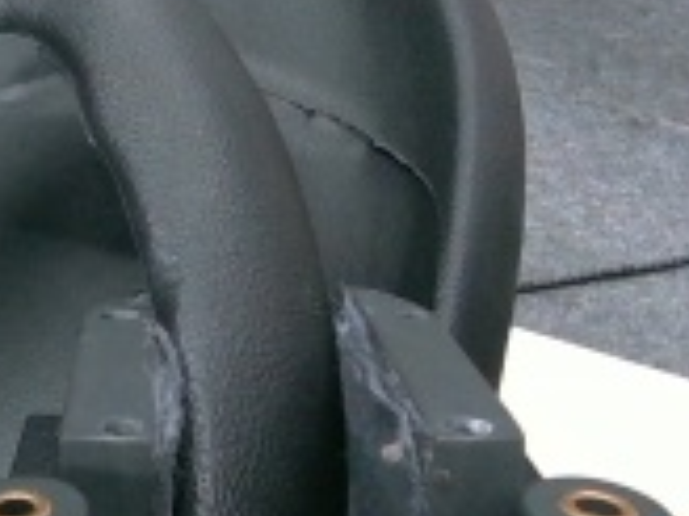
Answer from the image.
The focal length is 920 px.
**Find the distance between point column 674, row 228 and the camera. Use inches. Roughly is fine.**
Approx. 46in.

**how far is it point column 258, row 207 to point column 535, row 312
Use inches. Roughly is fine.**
Approx. 41in.

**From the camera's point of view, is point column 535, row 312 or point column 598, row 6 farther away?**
Point column 598, row 6.

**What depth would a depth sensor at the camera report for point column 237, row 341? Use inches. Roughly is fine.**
Approx. 3in.

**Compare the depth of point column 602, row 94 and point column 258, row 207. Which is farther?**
Point column 602, row 94.

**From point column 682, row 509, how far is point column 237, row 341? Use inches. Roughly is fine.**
Approx. 11in.

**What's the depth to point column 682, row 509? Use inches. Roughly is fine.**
Approx. 13in.

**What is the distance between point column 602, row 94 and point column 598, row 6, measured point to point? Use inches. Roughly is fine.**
Approx. 6in.

